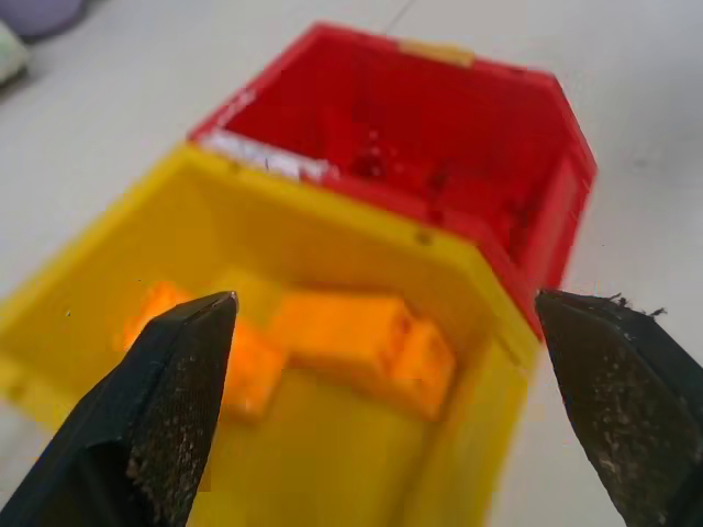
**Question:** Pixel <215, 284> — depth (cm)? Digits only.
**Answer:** 22.0

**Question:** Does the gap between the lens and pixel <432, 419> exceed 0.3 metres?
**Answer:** No

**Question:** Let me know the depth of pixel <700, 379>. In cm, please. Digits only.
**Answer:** 6.2

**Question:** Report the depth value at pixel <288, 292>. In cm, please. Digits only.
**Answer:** 21.7

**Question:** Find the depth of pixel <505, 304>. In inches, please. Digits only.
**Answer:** 6.3

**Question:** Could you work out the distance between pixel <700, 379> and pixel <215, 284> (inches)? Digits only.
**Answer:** 7.8

